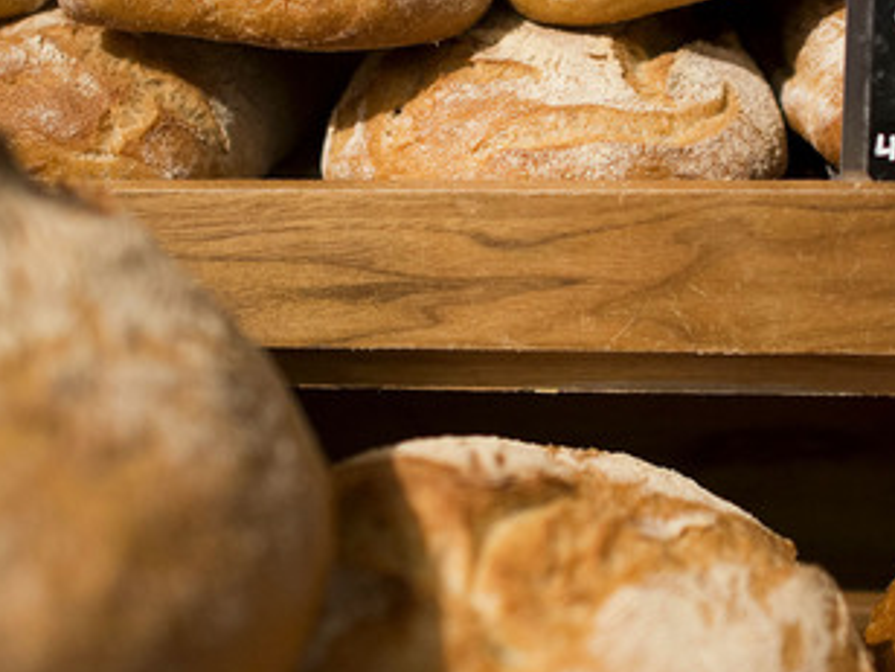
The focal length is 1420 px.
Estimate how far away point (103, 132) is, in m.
0.497
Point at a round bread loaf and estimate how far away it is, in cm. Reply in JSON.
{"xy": [562, 106], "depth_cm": 48.0}
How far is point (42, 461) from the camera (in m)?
0.250
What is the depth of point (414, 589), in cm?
32.9
